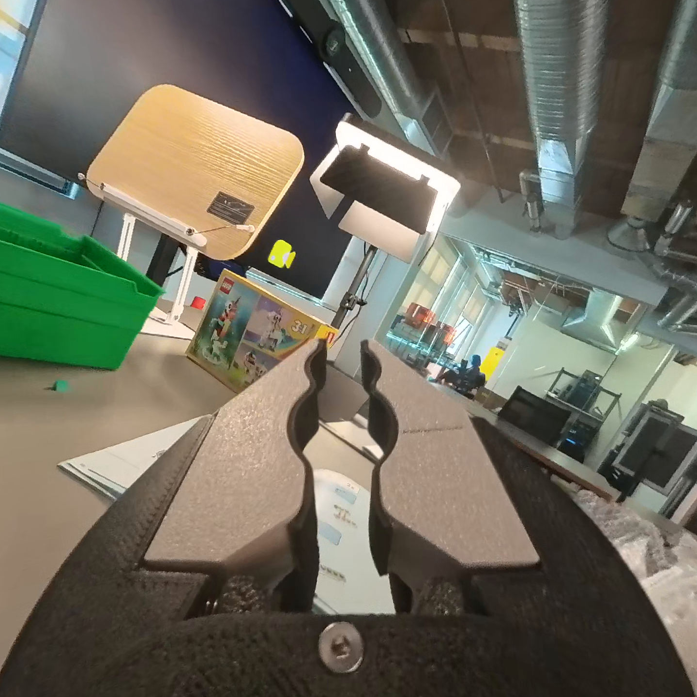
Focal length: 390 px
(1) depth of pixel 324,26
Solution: 1677 mm
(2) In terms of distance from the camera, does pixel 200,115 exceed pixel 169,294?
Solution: no
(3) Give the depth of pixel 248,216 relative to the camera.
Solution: 615 mm
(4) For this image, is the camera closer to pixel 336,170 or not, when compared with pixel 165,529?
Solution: no
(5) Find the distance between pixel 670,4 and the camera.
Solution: 2542 mm
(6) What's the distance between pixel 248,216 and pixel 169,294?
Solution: 2304 mm
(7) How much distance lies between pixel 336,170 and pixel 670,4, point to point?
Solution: 3276 mm
